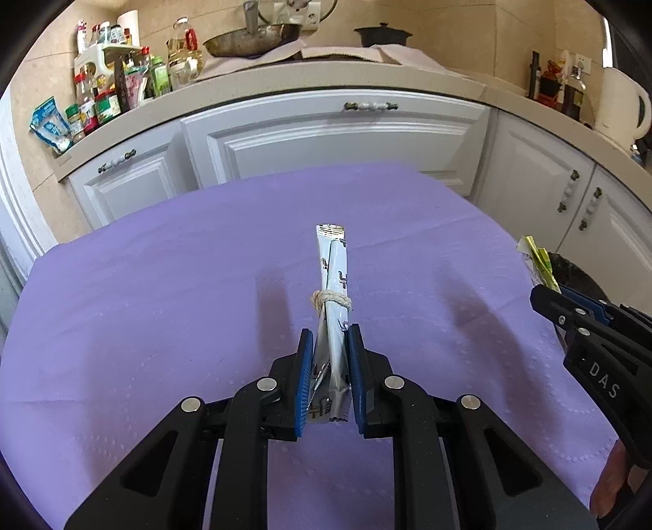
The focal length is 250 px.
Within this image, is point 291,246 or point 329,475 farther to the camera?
point 291,246

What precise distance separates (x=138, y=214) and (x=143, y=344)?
0.241m

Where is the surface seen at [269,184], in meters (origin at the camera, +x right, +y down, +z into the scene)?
(-0.079, -0.119, 0.311)

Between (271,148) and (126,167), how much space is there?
36.7 centimetres

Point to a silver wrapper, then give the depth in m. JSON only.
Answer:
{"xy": [338, 323], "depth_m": 0.118}

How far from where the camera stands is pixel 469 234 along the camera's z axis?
0.233 m

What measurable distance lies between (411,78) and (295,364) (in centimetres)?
63.7

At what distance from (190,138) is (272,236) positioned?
0.361m

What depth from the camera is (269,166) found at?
495 mm

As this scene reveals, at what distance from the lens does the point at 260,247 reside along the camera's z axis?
0.748 ft

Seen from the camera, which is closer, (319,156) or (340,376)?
(340,376)

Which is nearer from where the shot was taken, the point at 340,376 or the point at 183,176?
the point at 340,376

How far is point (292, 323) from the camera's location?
17.2 centimetres

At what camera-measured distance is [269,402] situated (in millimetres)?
71

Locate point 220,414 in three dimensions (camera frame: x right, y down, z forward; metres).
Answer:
(-0.036, 0.047, 0.068)

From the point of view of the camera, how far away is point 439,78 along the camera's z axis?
0.436 m

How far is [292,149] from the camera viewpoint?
1.578 ft

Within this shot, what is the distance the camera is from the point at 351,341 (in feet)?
0.346
